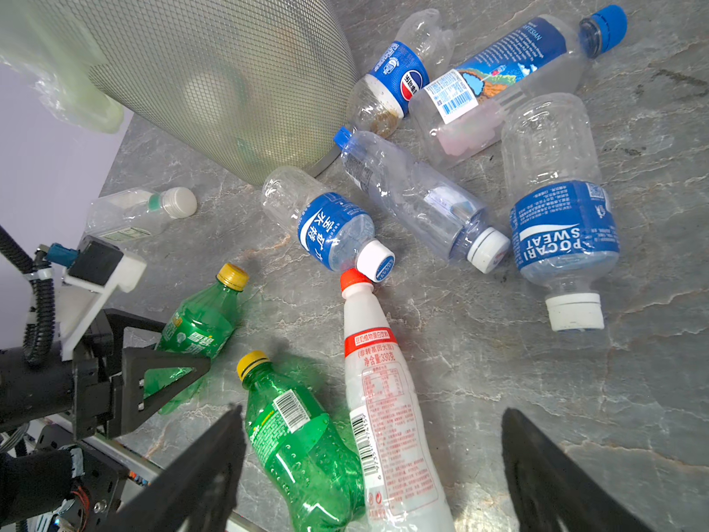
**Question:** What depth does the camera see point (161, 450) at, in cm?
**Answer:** 37.0cm

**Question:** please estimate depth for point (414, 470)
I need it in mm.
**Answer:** 198mm

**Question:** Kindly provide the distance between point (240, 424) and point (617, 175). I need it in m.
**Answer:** 0.309m

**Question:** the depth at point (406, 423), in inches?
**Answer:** 8.3in

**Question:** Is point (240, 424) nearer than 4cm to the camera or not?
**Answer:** No

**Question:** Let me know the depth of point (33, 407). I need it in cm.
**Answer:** 25.0cm

